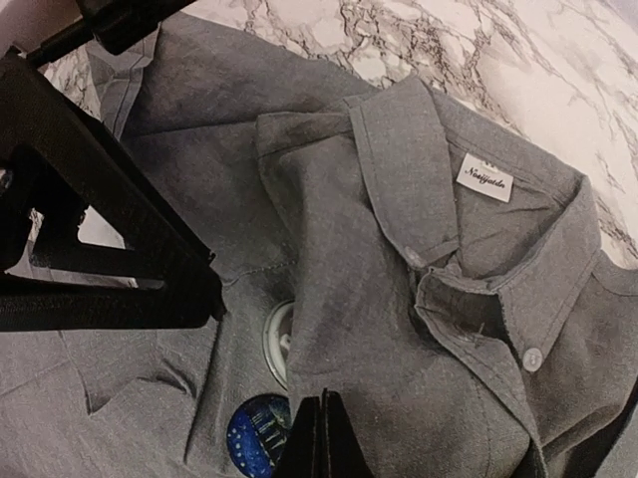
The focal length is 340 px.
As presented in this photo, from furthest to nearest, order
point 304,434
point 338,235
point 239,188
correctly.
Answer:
1. point 239,188
2. point 338,235
3. point 304,434

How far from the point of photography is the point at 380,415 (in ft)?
0.407

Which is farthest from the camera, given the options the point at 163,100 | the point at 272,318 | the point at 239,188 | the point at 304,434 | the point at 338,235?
the point at 163,100

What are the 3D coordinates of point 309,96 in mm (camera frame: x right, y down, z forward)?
(-1, -87, 202)

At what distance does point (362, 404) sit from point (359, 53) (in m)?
0.212

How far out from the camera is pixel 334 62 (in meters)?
0.211

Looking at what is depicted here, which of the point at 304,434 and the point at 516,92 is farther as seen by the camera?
the point at 516,92

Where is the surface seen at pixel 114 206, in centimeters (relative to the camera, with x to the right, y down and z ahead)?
(-4.5, -0.7, 7.0)

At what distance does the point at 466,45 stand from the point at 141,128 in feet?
0.785

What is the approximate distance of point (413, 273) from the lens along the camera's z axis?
0.148 metres

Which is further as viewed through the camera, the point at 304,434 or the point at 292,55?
the point at 292,55

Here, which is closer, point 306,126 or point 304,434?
point 304,434

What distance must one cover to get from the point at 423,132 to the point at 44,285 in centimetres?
16.7

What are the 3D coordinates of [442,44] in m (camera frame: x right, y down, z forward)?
(0.095, -0.139, 0.210)

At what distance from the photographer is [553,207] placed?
166mm

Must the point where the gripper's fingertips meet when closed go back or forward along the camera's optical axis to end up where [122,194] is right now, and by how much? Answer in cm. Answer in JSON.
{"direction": "back", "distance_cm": 2.3}

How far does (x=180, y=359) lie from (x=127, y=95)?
0.172 metres

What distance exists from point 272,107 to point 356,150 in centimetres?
7.0

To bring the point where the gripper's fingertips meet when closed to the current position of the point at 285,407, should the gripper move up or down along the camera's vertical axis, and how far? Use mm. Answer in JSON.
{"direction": "down", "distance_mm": 29}

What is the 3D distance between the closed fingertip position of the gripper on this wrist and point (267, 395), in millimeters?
70

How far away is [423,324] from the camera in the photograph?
0.145m

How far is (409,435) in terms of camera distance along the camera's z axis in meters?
0.120

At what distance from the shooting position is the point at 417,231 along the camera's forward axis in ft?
0.524

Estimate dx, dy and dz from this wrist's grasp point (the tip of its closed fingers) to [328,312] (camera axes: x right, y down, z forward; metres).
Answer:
(0.006, -0.021, 0.044)

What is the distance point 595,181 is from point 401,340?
0.180 meters

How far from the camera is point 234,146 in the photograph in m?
0.197

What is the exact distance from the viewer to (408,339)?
0.469 feet
